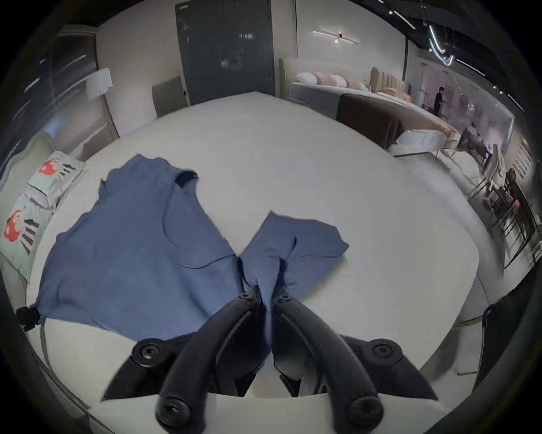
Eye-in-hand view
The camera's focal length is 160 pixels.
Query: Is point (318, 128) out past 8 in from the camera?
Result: yep
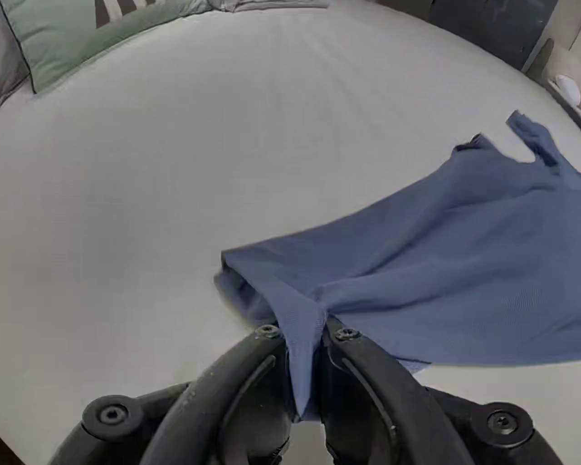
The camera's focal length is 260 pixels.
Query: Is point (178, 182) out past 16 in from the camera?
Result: nope
